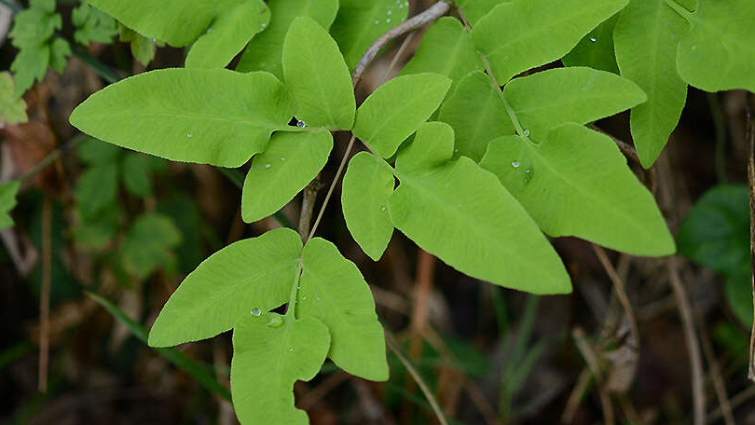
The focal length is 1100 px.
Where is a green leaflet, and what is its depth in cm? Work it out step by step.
Location: (188, 115)
Edge pixels: (69, 116), (290, 113)
Size in pixels = √((290 − 69)² + (116 − 113)²) = 221 px
Real size ≈ 6.2 cm
Distance from the camera = focal length × real size ÷ size in pixels = 1100 × 6.2 ÷ 221 = 30.9 cm
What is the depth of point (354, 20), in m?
0.339
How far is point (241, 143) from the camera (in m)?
0.310
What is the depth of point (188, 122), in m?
0.307
